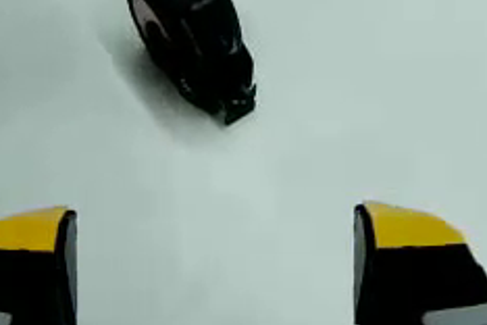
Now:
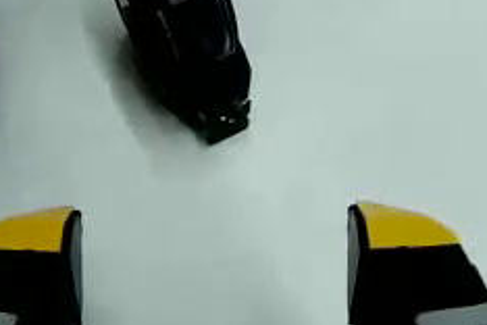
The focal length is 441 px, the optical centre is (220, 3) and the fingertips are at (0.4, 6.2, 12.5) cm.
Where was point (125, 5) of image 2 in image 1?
[150, 19]
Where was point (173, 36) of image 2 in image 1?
[195, 37]
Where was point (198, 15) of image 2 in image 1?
[214, 19]
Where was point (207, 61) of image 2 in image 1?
[223, 55]
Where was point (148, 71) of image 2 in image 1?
[173, 71]
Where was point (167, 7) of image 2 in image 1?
[189, 15]
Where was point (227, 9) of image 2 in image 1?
[233, 14]
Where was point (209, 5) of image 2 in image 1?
[221, 10]
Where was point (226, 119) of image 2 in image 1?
[238, 102]
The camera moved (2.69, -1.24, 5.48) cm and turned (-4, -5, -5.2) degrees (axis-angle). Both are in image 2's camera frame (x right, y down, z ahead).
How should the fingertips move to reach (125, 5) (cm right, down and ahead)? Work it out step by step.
Match in image 1: (150, 19)
Lens distortion: small
With the camera's turn undone = (150, 19) rotated by (4, 5, 5.2) degrees = (189, -16)
Disparity in x = 189 - 125 = 64 px
Pixels from centre = 189 - 220 = -31 px
Depth = (focal length * move right - pixels from centre * move ahead) / disparity = (441 * 2.69 - (-31) * 5.48) / 64 = (1186.29 - (-169.88)) / 64 = 1356.17 / 64 = 21.2 cm
Right of the camera = (x - centre x) * depth / focal length = (125 - 220) * 21.2 / 441 = -4.6 cm
Down from the camera = (y - centre y) * depth / focal length = (5 - 3) * 21.2 / 441 = 0.1 cm
From the fingertips = (right, down, depth) - fingertips = (-4.6, 0.1, 21.2) - (0.4, 6.2, 12.5) = (-5.0, -6.1, 8.7) cm
Between the fingers? no
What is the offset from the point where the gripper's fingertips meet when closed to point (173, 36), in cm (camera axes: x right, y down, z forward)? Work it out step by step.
Match in image 1: (195, 37)
Lens distortion: small
With the camera's turn undone = (195, 37) rotated by (4, 5, 5.2) degrees = (232, 5)
Disparity in x = 232 - 173 = 59 px
Pixels from centre = 232 - 220 = 12 px
Depth = (focal length * move right - pixels from centre * move ahead) / disparity = (441 * 2.69 - 12 * 5.48) / 59 = (1186.29 - 65.76) / 59 = 1120.53 / 59 = 19.0 cm
Right of the camera = (x - centre x) * depth / focal length = (173 - 220) * 19.0 / 441 = -2.0 cm
Down from the camera = (y - centre y) * depth / focal length = (36 - 3) * 19.0 / 441 = 1.4 cm
From the fingertips = (right, down, depth) - fingertips = (-2.0, 1.4, 19.0) - (0.4, 6.2, 12.5) = (-2.4, -4.8, 6.5) cm
Between the fingers? no
